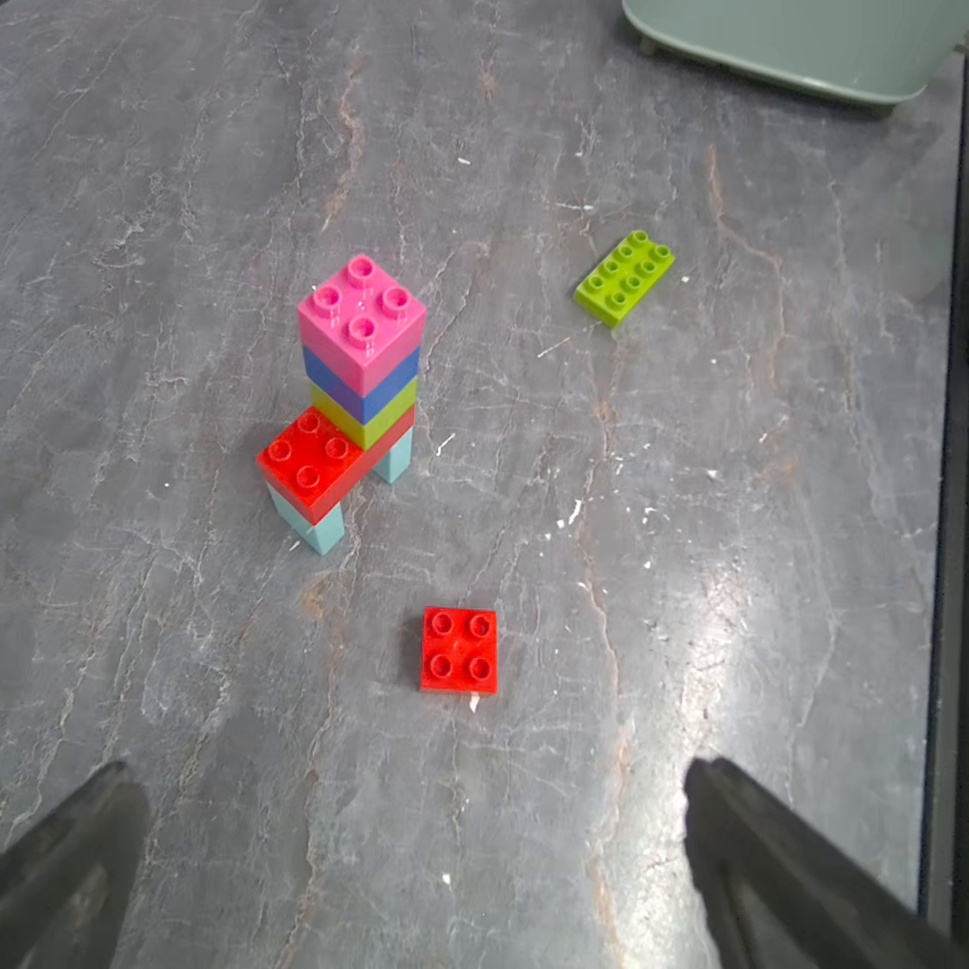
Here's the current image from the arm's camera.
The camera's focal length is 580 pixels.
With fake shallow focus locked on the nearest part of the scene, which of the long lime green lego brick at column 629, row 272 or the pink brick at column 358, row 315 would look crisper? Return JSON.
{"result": "the pink brick"}
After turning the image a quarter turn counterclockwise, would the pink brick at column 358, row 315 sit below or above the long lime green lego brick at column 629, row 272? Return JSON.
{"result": "below"}
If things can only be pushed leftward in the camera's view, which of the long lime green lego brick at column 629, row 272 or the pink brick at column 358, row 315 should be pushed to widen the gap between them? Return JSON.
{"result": "the pink brick"}
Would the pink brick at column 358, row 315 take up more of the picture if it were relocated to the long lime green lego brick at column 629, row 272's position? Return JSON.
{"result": "no"}
